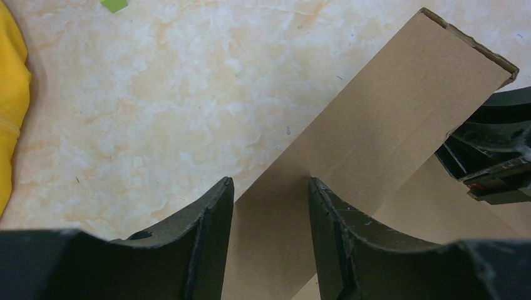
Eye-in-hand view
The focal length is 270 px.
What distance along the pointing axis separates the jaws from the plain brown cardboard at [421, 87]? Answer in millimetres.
42 millimetres
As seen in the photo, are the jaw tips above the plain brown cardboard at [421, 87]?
no
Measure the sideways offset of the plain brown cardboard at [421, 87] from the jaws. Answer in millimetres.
right by 84 millimetres
